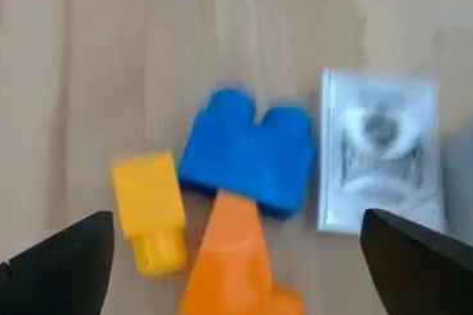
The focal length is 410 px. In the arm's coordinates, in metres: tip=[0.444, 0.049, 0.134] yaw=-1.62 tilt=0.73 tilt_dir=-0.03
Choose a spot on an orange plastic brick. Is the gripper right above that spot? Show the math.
Orange plastic brick: pixel (236, 304)
Going straight down, the gripper lands at: (223, 266)
Offset right in the picture ≈ 0.006 m
Offset up in the picture ≈ -0.018 m
Picture right, in the arm's axes = (cos(yaw), sin(yaw)) = (cos(-1.62), sin(-1.62)) = (-0.049, -0.999)
Picture up, in the arm's axes = (-sin(yaw), cos(yaw)) = (0.999, -0.049)
Move = offset right × picture right + offset up × picture up = 0.006 × (-0.049, -0.999) + (-0.018) × (0.999, -0.049) = (-0.018, -0.005) m
Goal = tip + move = (0.444, 0.049) + (-0.018, -0.005) = (0.426, 0.044) m
Length of the move = √((-0.018)² + (-0.005)²) = 0.019 m
Lined up (within 0.02 m)? 0.019 < 0.02, so yes
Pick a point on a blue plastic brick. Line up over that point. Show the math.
Blue plastic brick: pixel (247, 158)
Going straight down, the gripper lands at: (223, 266)
Offset right in the picture ≈ 0.013 m
Offset up in the picture ≈ 0.052 m
Picture right, in the arm's axes = (cos(yaw), sin(yaw)) = (cos(-1.62), sin(-1.62)) = (-0.049, -0.999)
Picture up, in the arm's axes = (-sin(yaw), cos(yaw)) = (0.999, -0.049)
Move = offset right × picture right + offset up × picture up = 0.013 × (-0.049, -0.999) + 0.052 × (0.999, -0.049) = (0.051, -0.016) m
Goal = tip + move = (0.444, 0.049) + (0.051, -0.016) = (0.495, 0.033) m
Length of the move = √(0.051² + (-0.016)²) = 0.053 m
Lined up to begin with (within 0.02 m)? 0.053 ≥ 0.02, so no
